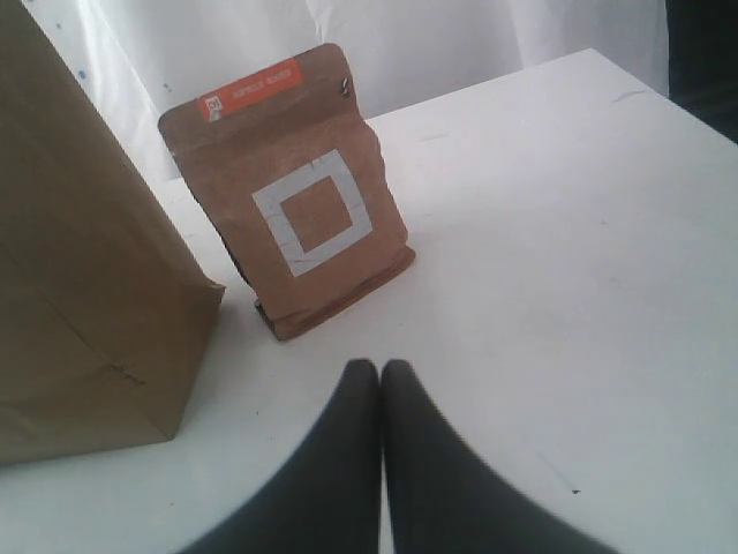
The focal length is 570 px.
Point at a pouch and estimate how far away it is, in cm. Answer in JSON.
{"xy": [294, 196], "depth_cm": 38.5}
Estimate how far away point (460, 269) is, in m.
0.432
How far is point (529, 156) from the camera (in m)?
0.550
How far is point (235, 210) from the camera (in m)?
0.370
